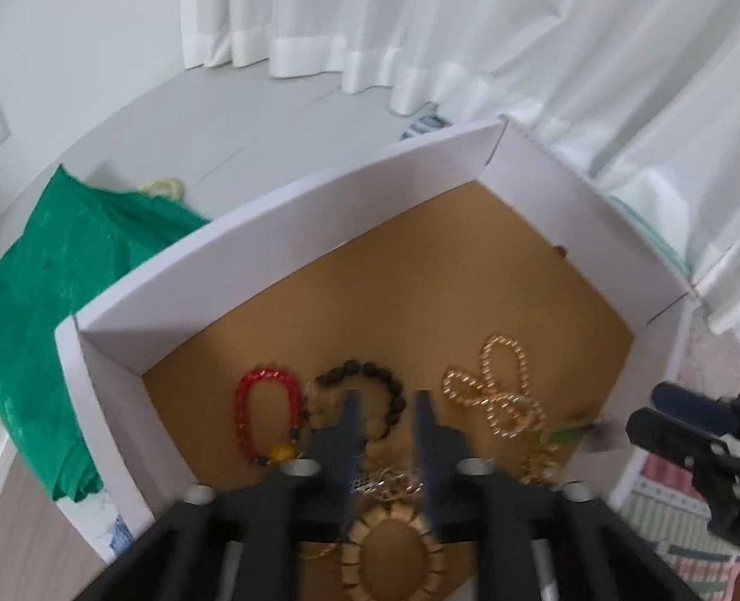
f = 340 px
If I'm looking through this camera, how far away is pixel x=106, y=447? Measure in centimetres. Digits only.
12.6
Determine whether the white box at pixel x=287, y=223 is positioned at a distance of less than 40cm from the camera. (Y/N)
Y
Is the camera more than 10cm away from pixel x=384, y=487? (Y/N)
Y
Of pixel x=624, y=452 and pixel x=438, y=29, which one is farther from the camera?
pixel x=438, y=29
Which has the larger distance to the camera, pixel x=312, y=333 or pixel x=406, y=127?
pixel x=406, y=127
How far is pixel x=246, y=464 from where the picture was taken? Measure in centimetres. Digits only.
22.0
